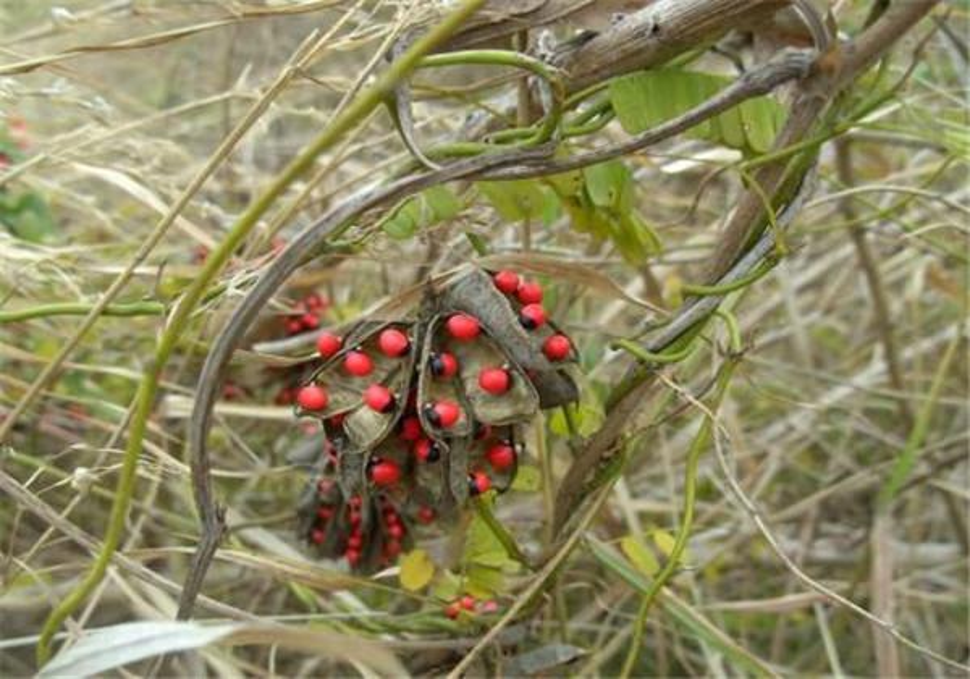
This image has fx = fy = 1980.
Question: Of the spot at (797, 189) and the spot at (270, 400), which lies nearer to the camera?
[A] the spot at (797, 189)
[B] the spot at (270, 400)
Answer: [A] the spot at (797, 189)

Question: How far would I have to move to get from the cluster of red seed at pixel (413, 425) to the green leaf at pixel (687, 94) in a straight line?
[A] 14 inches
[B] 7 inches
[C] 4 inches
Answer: [C] 4 inches

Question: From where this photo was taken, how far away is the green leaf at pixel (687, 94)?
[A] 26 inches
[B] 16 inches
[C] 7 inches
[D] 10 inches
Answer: [B] 16 inches

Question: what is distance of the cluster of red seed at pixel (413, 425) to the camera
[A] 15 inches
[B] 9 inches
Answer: [A] 15 inches

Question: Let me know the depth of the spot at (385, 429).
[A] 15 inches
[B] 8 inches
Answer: [A] 15 inches

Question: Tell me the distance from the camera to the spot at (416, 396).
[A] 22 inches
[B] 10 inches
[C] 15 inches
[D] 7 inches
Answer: [C] 15 inches

